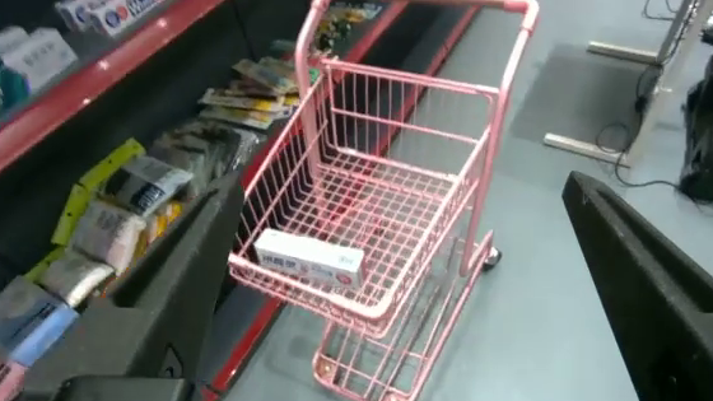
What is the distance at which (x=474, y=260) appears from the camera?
1.210 metres

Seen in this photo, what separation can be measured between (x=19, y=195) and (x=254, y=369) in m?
0.761

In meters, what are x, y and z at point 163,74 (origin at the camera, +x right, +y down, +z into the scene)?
(-0.522, -0.338, 1.133)

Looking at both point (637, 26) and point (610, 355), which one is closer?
point (610, 355)

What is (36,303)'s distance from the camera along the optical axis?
0.882m

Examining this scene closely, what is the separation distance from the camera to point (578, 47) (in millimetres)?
1918

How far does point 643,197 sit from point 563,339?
610mm

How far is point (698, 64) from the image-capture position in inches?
69.72

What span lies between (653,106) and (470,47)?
951mm

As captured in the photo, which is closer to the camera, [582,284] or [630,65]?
[582,284]

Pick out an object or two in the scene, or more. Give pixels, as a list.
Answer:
- pink cart [396,214]

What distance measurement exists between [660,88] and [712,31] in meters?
0.977

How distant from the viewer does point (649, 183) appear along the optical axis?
144.9cm

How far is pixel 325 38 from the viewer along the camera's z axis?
55.45 inches

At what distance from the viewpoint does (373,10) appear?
145.8cm

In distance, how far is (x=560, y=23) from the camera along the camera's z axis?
204.0 cm

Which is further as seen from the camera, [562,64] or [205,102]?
[562,64]

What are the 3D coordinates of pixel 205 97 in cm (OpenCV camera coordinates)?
(-45.1, -30.4, 124.8)
